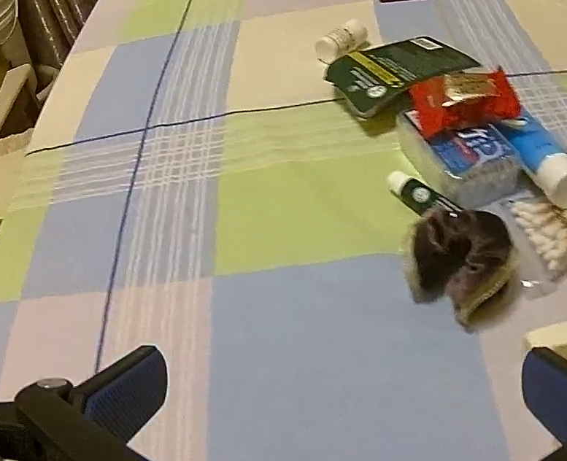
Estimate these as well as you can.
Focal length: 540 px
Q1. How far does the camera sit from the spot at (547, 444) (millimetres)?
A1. About 231 millimetres.

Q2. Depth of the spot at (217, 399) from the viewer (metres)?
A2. About 0.287 metres.

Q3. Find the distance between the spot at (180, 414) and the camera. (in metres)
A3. About 0.284 metres.

